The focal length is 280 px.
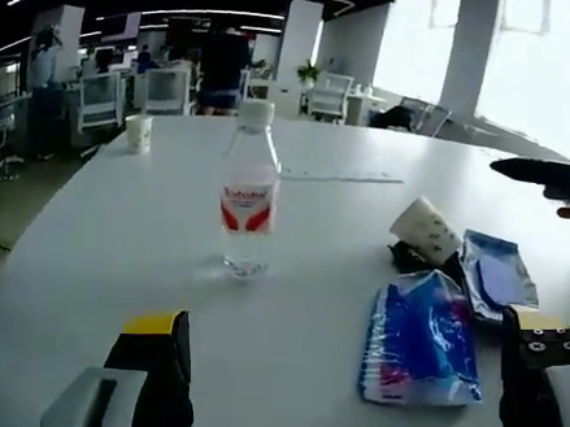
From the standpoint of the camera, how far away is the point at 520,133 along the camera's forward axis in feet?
5.691

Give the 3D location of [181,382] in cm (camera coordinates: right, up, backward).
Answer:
(-3.6, -5.3, -7.1)

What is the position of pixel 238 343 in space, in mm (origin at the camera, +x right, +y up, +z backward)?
(-44, -110, -215)

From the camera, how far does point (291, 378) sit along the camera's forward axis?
18.9 cm

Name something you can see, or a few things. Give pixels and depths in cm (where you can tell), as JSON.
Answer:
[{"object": "blue packet", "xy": [421, 339], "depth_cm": 19.1}, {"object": "white tabletop", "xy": [129, 240], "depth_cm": 31.3}, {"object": "smaller blue pouch", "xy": [495, 273], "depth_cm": 28.0}, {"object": "tipped paper cup", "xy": [425, 231], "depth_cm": 30.0}, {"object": "water bottle", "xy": [247, 192]}]

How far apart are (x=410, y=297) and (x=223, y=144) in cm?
59.0

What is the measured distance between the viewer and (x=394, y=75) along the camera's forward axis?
354.7 cm

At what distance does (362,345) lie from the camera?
21.8 cm

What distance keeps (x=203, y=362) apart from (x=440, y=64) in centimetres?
374.0

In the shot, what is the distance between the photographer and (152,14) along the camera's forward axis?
391.8 centimetres

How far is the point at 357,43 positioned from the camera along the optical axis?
4336 mm

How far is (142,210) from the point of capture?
14.88 inches

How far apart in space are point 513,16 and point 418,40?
1606mm

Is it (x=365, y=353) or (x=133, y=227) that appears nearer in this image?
(x=365, y=353)

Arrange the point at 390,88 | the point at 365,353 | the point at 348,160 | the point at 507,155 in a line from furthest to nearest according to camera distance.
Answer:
1. the point at 390,88
2. the point at 507,155
3. the point at 348,160
4. the point at 365,353

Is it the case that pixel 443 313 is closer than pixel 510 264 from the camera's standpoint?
Yes

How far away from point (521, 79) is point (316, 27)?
14.093ft

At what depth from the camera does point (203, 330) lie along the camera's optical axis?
0.222m
